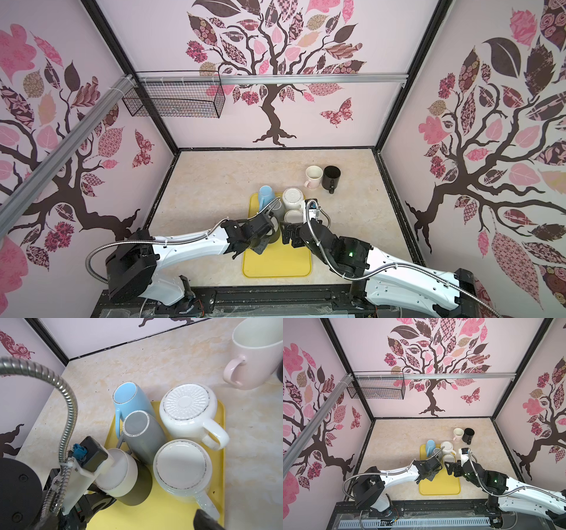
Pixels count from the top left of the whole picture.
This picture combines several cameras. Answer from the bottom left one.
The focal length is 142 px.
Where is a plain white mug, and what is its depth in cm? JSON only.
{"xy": [182, 468], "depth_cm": 20.6}
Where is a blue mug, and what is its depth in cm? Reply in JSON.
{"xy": [127, 398], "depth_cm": 29.2}
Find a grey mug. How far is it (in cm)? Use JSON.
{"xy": [140, 433], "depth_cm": 23.7}
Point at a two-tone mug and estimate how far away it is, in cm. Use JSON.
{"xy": [125, 479], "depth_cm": 21.7}
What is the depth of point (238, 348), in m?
0.235
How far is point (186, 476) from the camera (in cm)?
19.9
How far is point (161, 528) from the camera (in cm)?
25.4
